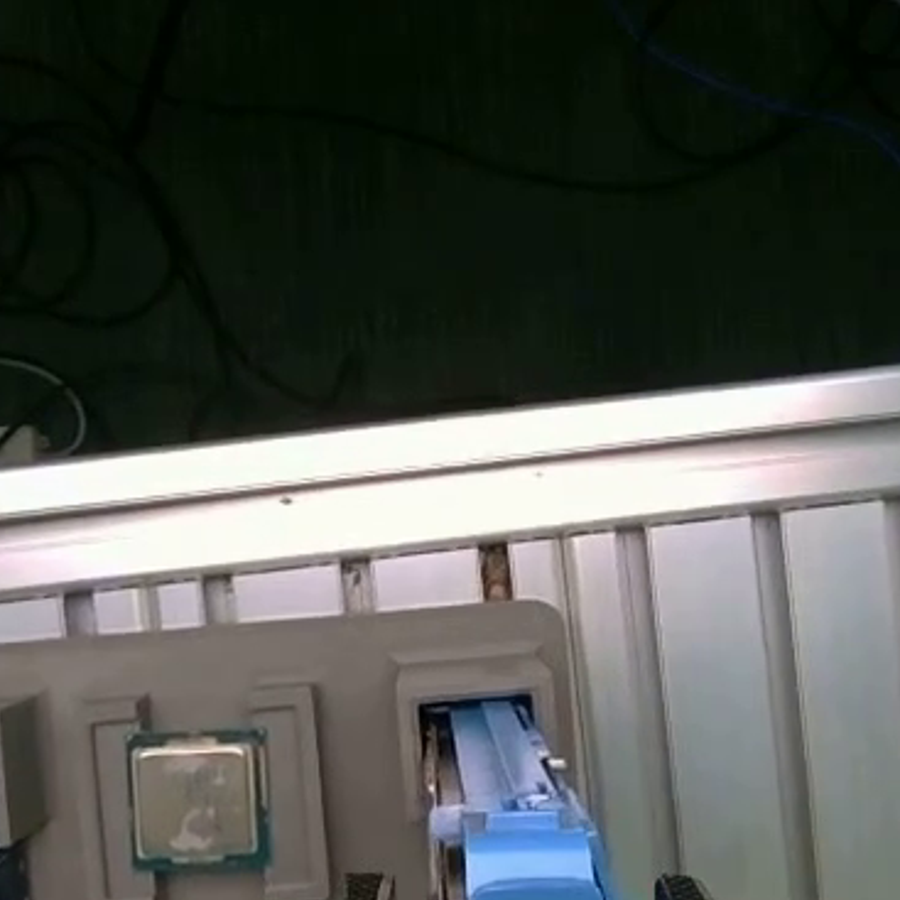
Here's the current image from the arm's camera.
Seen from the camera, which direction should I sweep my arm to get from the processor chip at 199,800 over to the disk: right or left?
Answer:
right
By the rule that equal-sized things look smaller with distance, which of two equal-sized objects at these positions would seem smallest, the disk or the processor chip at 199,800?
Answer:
the processor chip
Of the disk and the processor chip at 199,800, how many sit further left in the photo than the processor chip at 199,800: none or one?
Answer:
none
